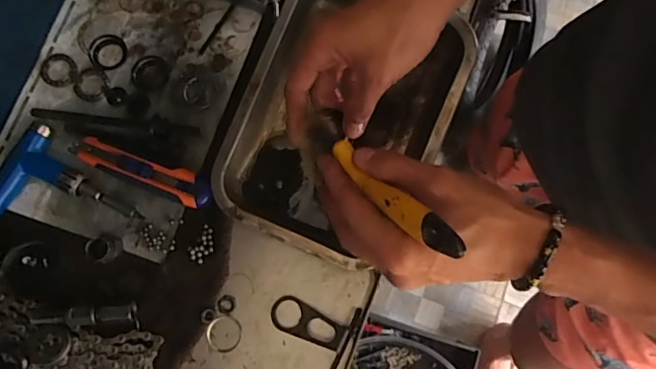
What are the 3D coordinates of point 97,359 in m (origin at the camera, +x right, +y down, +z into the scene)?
(-0.219, 0.166, 0.467)

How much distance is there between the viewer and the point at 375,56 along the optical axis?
0.36 meters

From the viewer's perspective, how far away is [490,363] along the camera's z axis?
3.930ft

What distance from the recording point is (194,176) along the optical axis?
48.5 centimetres

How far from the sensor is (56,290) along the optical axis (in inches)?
18.95

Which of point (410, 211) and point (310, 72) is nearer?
point (410, 211)

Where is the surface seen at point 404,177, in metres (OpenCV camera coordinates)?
(0.051, -0.005, 0.322)

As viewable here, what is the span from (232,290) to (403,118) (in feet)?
0.79

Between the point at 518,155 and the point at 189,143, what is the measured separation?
369 mm

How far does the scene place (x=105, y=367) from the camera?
46.7cm

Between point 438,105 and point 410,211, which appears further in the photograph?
point 438,105

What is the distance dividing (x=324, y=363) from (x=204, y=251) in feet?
0.52

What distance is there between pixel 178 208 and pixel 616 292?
14.98 inches

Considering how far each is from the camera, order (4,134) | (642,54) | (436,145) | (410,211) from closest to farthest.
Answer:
(410,211)
(642,54)
(436,145)
(4,134)

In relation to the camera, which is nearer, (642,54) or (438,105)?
(642,54)

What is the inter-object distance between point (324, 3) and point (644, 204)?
13.35 inches

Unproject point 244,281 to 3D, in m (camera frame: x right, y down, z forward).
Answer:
(-0.082, 0.095, 0.482)

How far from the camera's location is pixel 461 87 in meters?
0.45

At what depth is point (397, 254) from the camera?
1.038 ft

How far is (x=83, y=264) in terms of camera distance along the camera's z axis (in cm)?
48.8

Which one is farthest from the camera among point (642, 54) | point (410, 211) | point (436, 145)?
point (436, 145)

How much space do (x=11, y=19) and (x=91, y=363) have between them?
0.35m

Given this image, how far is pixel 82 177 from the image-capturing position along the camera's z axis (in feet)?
1.58
